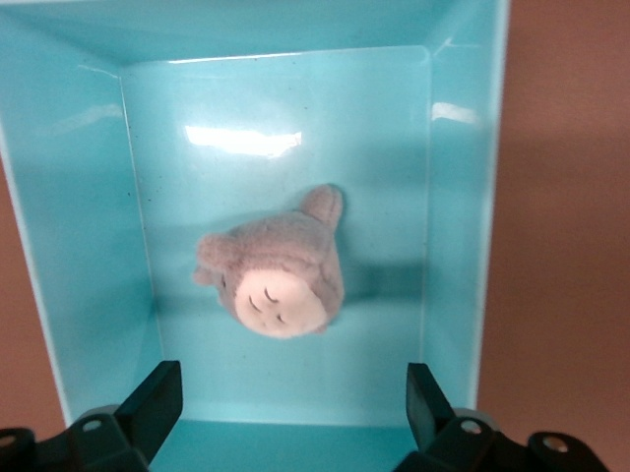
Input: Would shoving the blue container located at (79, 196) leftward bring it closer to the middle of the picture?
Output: No.
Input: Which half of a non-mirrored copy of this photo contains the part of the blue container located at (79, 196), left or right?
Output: Left.
